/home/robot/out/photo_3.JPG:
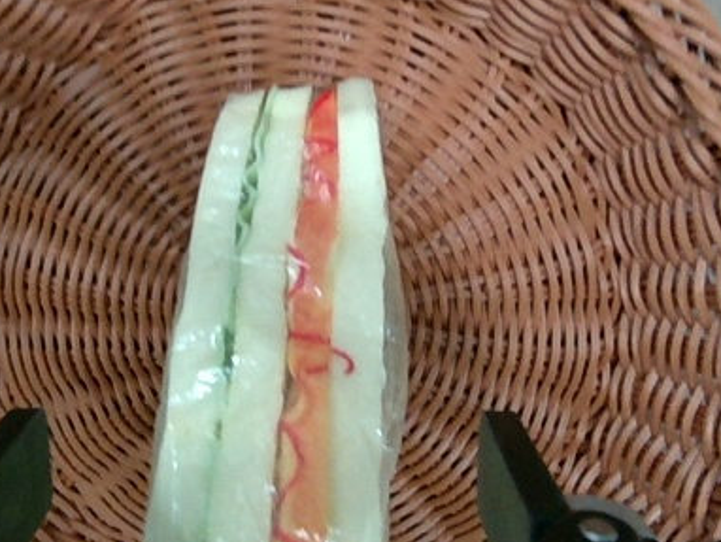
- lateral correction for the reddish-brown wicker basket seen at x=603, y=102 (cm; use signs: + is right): 10
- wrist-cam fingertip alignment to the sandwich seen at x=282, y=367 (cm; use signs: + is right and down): 0, -1
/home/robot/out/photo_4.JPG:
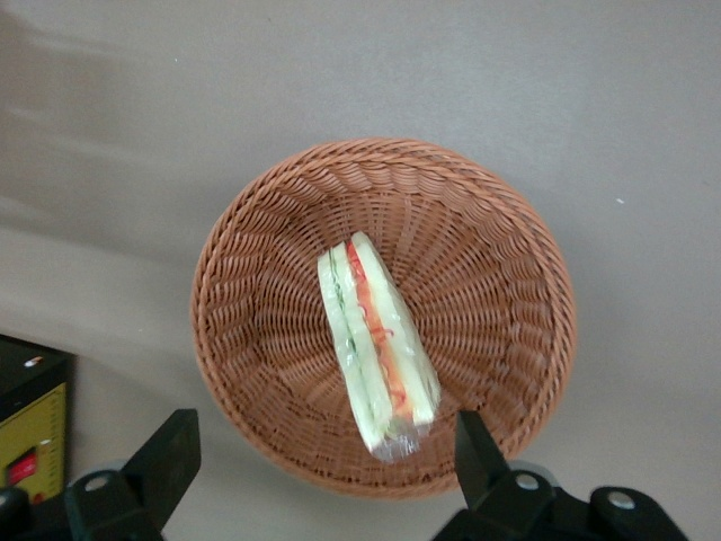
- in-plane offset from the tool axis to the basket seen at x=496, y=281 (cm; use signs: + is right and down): 12, -2
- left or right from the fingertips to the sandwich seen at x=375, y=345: right
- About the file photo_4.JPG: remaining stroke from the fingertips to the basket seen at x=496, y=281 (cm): 19
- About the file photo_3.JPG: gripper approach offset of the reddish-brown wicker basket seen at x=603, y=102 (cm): 6
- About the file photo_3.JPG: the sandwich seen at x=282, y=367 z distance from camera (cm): 16
